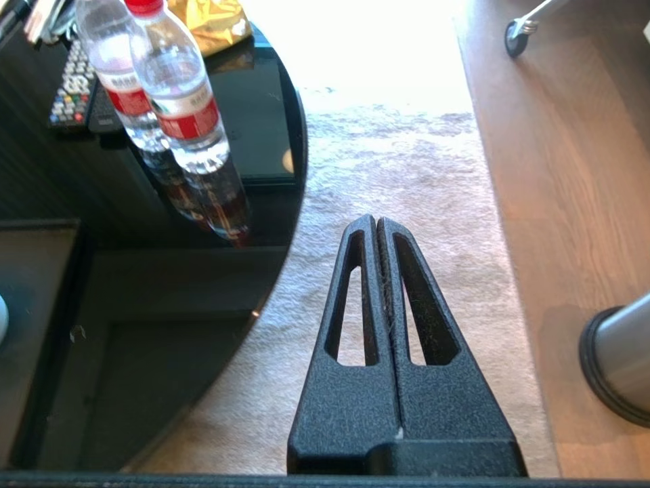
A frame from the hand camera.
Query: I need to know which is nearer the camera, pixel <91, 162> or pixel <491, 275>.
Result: pixel <91, 162>
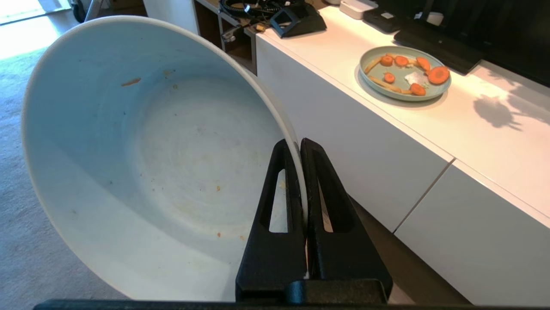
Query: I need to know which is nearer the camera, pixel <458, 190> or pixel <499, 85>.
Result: pixel <458, 190>
